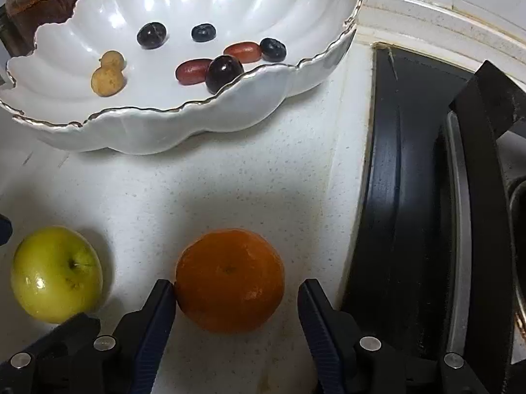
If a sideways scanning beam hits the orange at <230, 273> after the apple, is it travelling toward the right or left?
Right
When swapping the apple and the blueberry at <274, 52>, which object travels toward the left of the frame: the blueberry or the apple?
The blueberry
